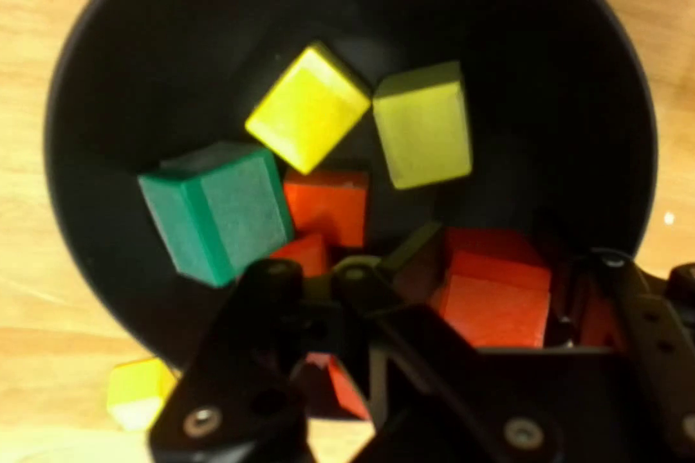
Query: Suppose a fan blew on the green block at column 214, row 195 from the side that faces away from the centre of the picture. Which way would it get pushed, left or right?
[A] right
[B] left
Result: [A] right
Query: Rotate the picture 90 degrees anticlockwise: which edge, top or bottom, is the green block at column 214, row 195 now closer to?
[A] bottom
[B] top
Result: [A] bottom
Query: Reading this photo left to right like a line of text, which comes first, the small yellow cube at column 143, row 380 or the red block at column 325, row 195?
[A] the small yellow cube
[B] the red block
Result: [A] the small yellow cube
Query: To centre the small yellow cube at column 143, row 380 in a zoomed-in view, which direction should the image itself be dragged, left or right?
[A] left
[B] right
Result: [B] right
